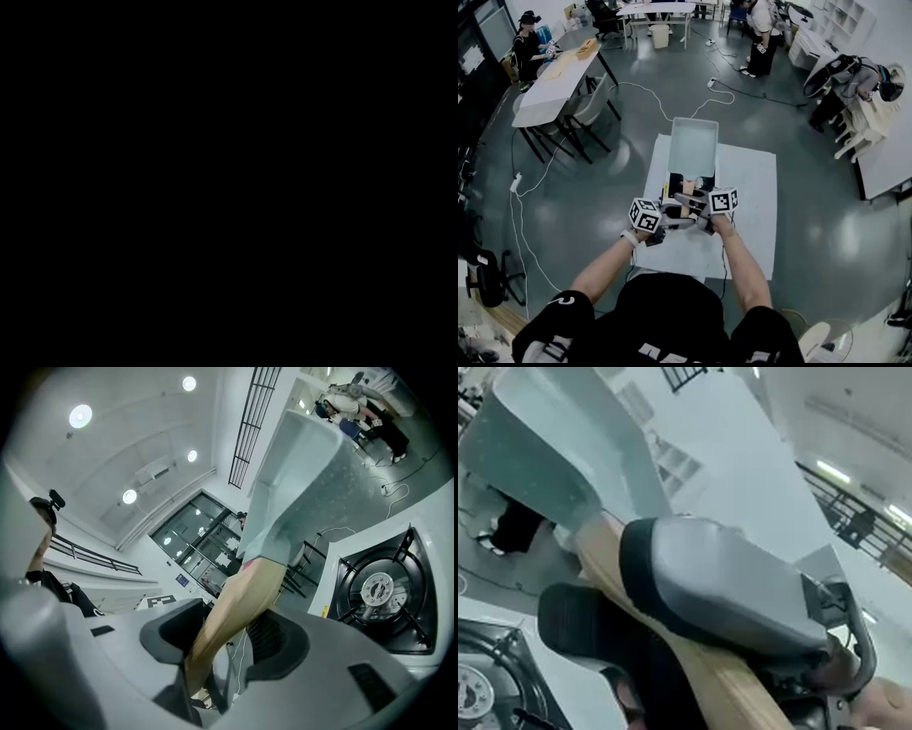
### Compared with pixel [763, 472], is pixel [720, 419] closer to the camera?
no

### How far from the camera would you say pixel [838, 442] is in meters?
6.29 meters

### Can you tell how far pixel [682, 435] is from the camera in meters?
3.89 meters

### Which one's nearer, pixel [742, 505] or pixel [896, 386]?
pixel [742, 505]

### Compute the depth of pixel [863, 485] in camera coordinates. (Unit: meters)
6.45 meters

